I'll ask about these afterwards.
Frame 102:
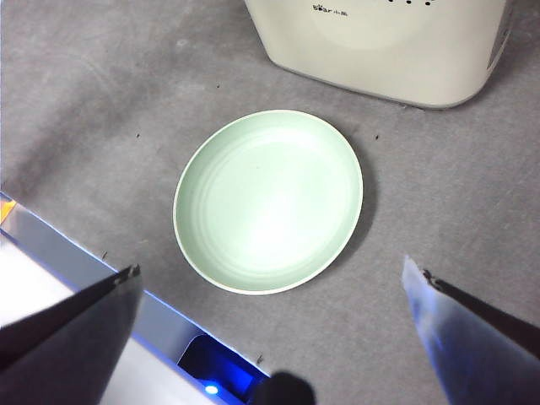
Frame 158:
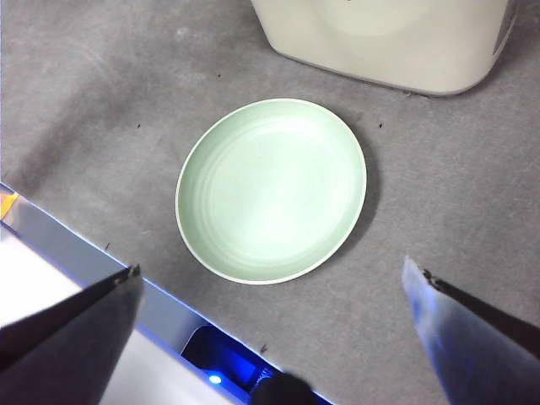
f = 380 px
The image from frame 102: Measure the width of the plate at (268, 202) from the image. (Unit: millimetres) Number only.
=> 197
